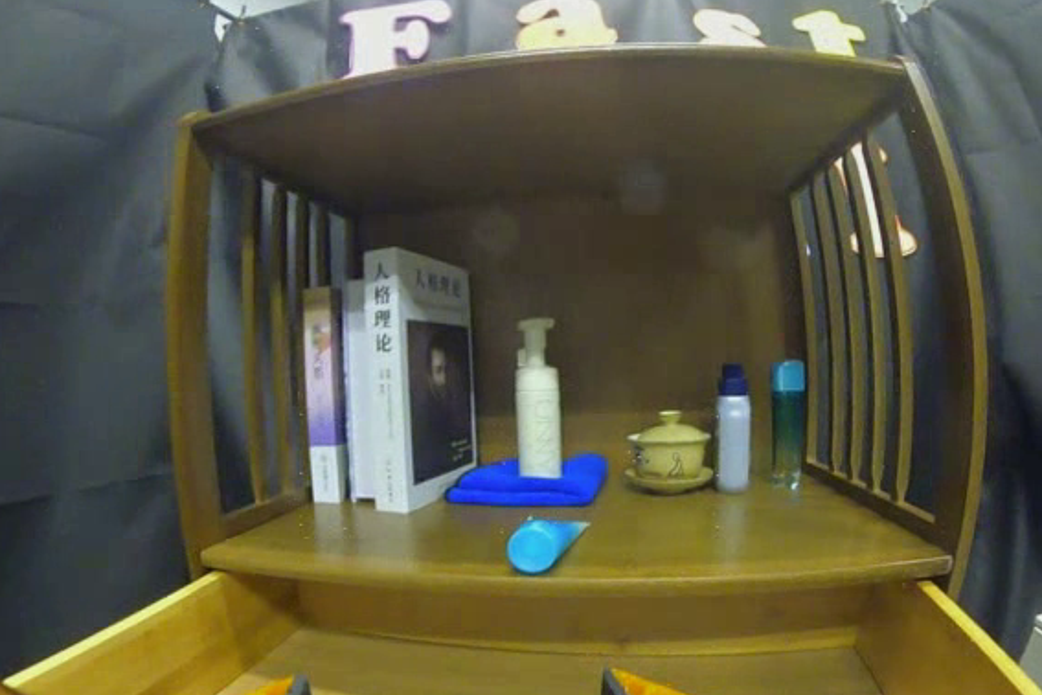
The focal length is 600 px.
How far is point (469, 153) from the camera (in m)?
0.500
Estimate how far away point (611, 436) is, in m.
0.676
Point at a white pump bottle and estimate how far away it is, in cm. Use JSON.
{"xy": [533, 375], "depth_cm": 58.7}
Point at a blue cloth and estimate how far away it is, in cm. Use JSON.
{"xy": [493, 486], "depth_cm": 55.8}
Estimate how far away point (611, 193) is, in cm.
61.9
